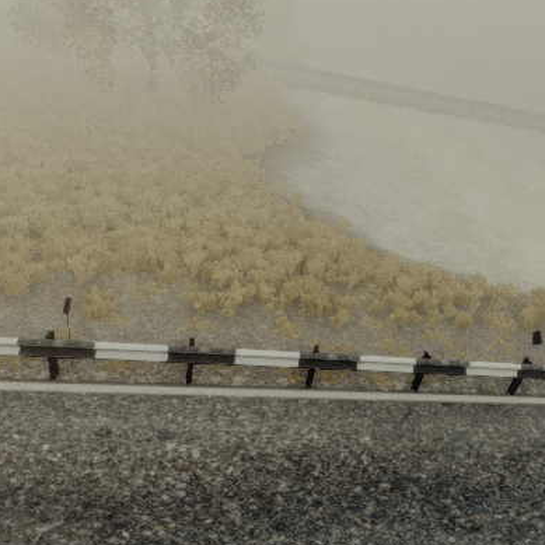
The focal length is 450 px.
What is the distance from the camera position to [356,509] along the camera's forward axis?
606cm

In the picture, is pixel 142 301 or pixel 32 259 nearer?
pixel 142 301

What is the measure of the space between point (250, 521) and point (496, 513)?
3392 millimetres

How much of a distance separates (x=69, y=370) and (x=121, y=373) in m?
0.78

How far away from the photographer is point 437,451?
22.8 ft

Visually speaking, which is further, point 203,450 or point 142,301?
point 142,301

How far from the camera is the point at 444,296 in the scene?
1075 cm

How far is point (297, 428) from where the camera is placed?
23.3 ft

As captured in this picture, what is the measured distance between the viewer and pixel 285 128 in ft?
69.9

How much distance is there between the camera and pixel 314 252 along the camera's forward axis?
11626 mm

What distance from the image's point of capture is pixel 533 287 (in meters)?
12.7

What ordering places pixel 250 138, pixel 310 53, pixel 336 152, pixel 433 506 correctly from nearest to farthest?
pixel 433 506 < pixel 250 138 < pixel 336 152 < pixel 310 53

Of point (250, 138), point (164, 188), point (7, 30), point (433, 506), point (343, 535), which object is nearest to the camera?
point (343, 535)

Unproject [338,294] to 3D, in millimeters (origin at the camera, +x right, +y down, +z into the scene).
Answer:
(1499, 468, 9846)

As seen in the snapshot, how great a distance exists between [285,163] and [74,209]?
356 inches

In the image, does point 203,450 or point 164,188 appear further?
point 164,188

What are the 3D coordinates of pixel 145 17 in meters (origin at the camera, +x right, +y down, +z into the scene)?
(-5.46, -11.19, 19.67)

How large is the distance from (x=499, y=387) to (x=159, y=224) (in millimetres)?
8793

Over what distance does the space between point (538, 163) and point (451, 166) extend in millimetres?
9533

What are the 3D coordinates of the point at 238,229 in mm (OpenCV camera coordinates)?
(-795, -1156, 11688)

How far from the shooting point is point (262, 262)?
10.8 metres

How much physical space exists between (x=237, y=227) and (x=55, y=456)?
6601 millimetres

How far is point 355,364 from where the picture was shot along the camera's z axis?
7.49 metres
